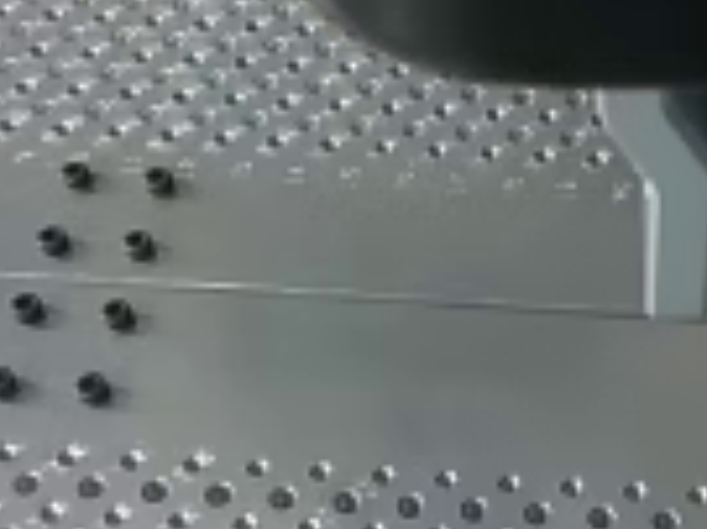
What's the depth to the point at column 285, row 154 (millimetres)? 601
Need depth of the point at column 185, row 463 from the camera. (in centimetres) 52.1
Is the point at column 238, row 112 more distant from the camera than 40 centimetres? Yes
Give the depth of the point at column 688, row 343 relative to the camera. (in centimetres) 52.9
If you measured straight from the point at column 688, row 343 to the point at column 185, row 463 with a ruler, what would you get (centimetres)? 16.9
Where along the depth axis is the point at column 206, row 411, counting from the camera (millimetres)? 533
